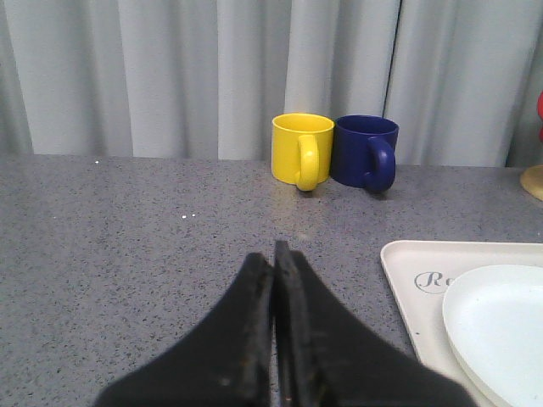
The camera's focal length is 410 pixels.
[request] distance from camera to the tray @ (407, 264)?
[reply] Looks like 16.8 in.
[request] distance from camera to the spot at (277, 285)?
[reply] Looks like 4.4 in.
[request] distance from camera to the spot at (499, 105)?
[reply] Looks like 24.5 in.
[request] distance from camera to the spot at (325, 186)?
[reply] Looks like 23.4 in.
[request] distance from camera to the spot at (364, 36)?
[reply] Looks like 23.0 in.
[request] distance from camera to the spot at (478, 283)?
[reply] Looks like 15.0 in.
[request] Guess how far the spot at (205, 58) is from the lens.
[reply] The camera is 24.5 in from the spot at (205, 58).
